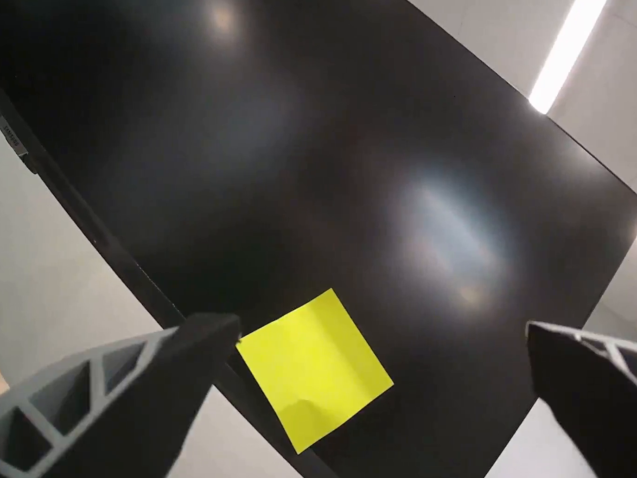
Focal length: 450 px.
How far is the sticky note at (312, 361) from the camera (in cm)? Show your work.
True span ≈ 7.6 cm
Opposite edges: (286, 315), (346, 420)
Span in pixels = √((346 - 286)² + (420 - 315)²) = 121 px
Depth = focal length · true span / span in pixels = 450 · 7.6 / 121 = 28.3 cm
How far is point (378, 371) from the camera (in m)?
0.292
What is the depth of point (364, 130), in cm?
36.9
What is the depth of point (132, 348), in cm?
8.1
